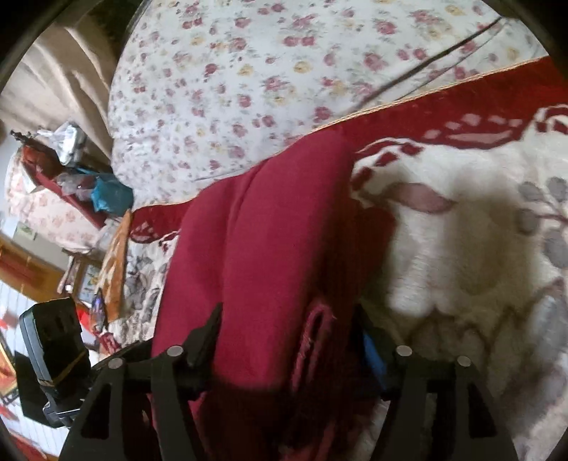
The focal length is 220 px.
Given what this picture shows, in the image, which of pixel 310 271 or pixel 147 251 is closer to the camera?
pixel 310 271

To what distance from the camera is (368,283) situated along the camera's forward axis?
133mm

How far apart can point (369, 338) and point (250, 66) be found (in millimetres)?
399

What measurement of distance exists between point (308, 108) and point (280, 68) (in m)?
0.08

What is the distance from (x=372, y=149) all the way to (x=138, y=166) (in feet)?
2.46

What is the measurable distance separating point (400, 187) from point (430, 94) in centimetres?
18.4

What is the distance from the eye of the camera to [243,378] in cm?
7.6

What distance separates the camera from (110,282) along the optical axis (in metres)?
0.51

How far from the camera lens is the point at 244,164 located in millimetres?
408

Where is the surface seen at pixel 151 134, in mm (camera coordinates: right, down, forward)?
(-391, -341, 486)

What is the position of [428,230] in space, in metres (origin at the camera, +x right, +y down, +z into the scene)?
(0.097, -0.014, 0.125)

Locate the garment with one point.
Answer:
(270, 231)

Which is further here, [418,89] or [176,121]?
[176,121]

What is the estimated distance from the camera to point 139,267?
53.3cm

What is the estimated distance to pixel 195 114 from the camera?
0.37 meters

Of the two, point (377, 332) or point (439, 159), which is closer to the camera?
point (377, 332)

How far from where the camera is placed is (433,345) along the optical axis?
92 mm

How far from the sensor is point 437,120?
6.51 inches
